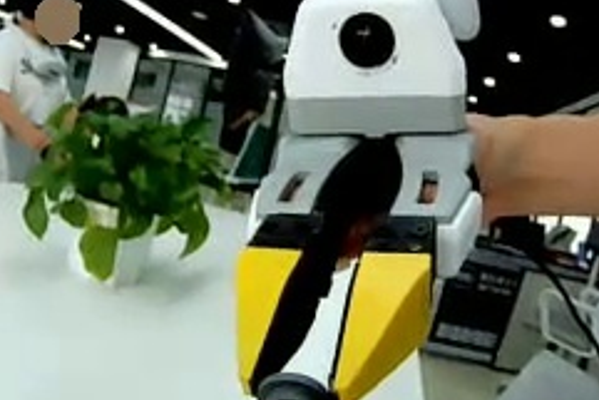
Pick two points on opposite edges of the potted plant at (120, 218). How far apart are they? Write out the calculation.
Real size ≈ 26.2 cm
Edge pixels: (114, 279), (132, 116)
Apparent size = sqrt((132 - 114)^2 + (279 - 116)^2) = 164 px
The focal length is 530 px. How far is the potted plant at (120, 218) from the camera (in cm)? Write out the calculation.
Distance = focal length * real size / apparent size = 530 * 26.2 / 164 = 84.7 cm
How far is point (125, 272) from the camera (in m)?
0.82
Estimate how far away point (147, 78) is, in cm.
557.0
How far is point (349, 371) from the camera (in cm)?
11.9
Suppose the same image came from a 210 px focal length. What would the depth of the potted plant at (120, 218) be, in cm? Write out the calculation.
Distance = focal length * real size / apparent size = 210 * 26.2 / 164 = 33.5 cm
